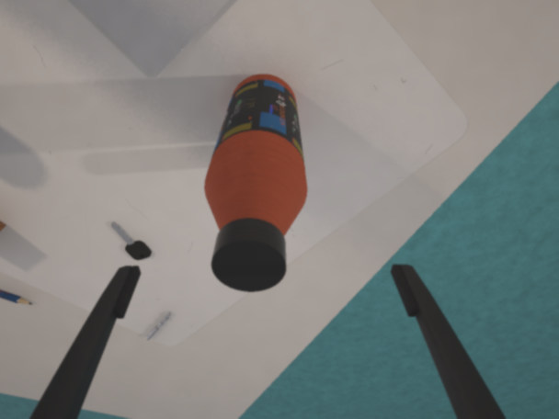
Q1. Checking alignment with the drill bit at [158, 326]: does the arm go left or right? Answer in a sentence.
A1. The lateral correction needed for the drill bit at [158, 326] is to the left.

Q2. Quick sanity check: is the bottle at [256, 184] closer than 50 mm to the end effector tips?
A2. yes

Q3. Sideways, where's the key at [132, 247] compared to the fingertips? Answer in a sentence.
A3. The horizontal offset in the image from the tool tip to the key at [132, 247] is 145 mm to the left.

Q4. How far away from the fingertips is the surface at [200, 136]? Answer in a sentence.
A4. Measured from the fingertips, the surface at [200, 136] is 188 mm away.

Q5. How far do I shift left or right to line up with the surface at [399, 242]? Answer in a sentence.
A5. The side-to-side move that centers the gripper on the surface at [399, 242] is 144 mm to the right.

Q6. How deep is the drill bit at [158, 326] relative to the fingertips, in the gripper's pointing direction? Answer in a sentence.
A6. Counting only the direction the gripper points, the drill bit at [158, 326] is ahead of the jaw tips by 174 mm.

